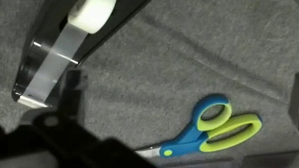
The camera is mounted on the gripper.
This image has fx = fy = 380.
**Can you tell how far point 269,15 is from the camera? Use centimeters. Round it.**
39 cm

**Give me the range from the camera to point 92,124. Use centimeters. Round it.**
44 cm

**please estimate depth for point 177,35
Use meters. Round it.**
0.38 m

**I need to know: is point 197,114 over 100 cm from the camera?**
No

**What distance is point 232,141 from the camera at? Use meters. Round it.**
0.49 m

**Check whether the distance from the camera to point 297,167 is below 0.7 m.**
Yes

